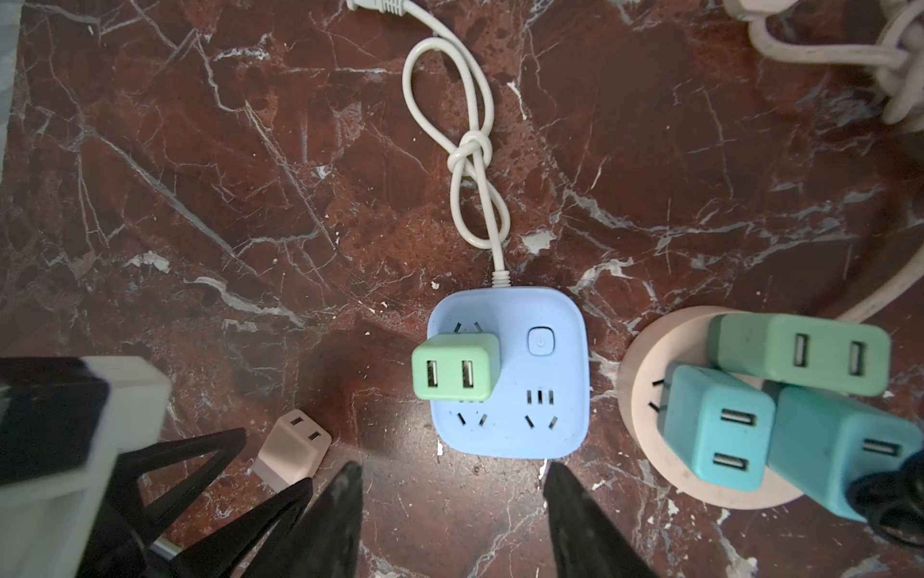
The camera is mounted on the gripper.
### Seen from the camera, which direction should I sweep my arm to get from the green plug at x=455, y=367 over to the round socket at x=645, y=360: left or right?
right

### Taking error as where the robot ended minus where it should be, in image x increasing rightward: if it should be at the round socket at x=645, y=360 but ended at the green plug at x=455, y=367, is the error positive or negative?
negative

